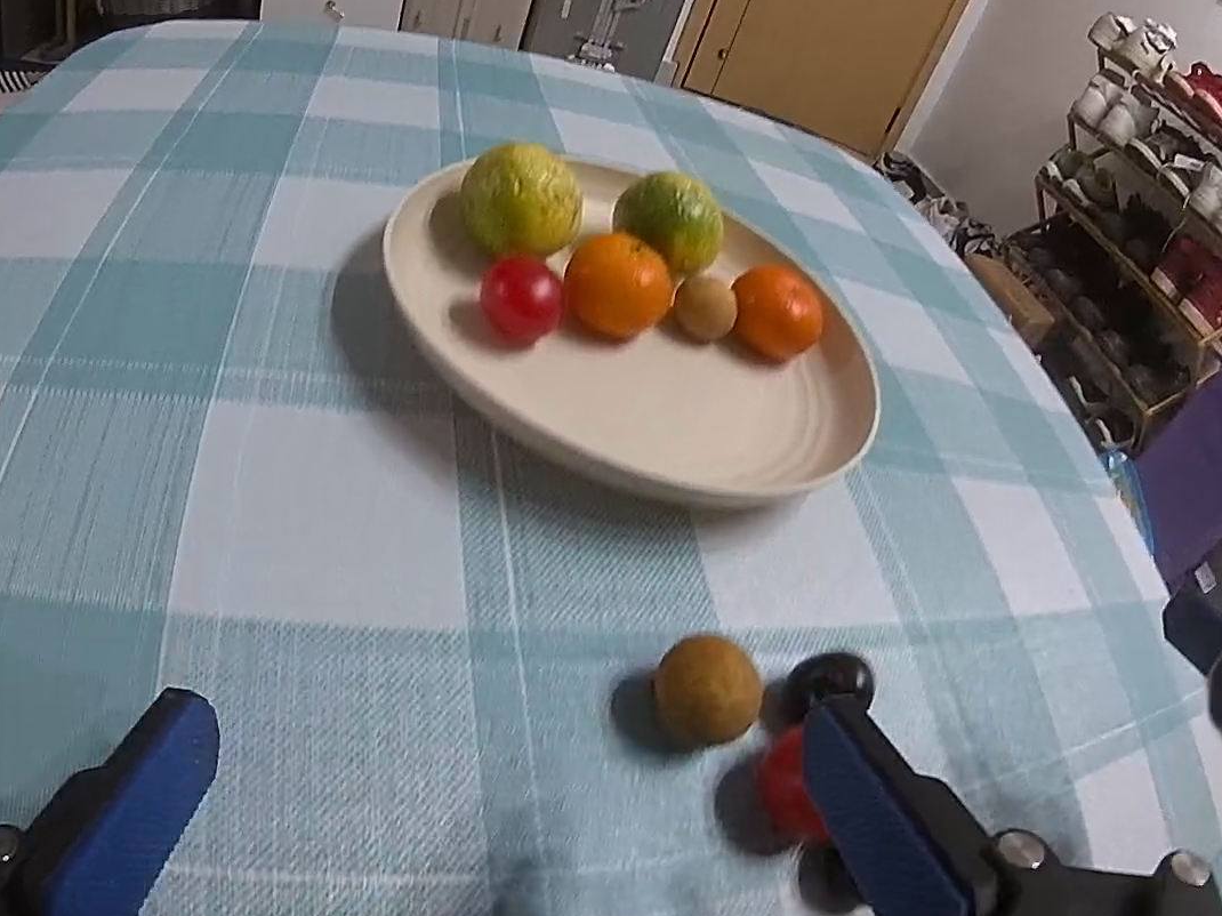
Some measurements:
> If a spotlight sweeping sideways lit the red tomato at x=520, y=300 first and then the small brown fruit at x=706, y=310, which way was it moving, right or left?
Right
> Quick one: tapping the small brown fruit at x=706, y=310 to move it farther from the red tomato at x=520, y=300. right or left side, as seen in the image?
Left
